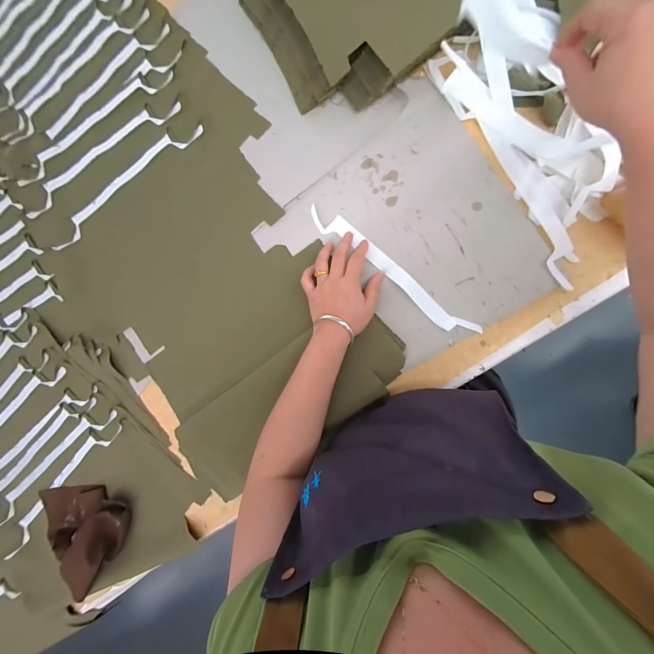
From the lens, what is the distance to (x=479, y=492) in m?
0.188

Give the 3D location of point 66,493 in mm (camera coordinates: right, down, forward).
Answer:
(-438, 280, 485)

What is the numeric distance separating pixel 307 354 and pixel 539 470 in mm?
261

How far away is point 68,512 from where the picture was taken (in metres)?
0.476

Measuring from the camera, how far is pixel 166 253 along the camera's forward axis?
1.594ft

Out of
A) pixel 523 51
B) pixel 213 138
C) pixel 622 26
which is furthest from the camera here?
pixel 213 138

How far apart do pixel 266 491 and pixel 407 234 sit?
1.249 ft

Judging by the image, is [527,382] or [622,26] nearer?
[622,26]

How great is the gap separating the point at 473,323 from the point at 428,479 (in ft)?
0.880

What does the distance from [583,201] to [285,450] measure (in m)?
0.479

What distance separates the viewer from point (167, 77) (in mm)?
461

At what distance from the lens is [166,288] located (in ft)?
1.613

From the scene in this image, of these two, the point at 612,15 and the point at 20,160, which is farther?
the point at 20,160

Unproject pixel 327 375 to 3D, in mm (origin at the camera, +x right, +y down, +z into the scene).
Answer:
(2, 63, 376)

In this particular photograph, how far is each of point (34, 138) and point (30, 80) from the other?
0.098 metres

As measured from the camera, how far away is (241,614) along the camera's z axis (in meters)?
0.219

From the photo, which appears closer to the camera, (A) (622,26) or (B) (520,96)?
(A) (622,26)

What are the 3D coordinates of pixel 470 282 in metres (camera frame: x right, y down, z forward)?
(0.203, -0.063, 0.409)

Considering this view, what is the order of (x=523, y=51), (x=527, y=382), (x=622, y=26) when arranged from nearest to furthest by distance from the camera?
1. (x=622, y=26)
2. (x=523, y=51)
3. (x=527, y=382)

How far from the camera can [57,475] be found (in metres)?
0.491

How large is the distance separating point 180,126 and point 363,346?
451mm

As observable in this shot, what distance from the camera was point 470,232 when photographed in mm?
408

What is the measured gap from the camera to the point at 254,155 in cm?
45.3
